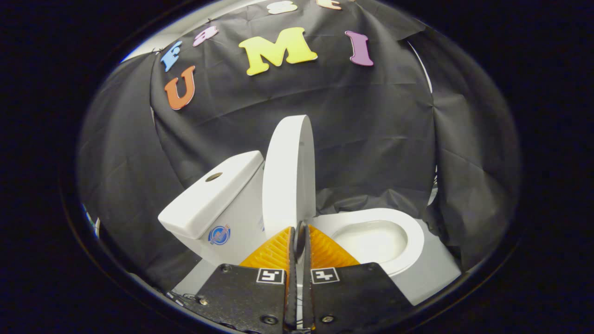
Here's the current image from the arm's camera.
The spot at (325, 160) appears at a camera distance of 97.0 cm.
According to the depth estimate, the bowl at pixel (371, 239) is 45.2 cm from the camera.
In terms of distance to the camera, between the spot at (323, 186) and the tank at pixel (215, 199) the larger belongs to the spot at (323, 186).
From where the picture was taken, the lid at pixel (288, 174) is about 14.8 cm away.
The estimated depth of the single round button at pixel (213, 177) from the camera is 31.4 cm.
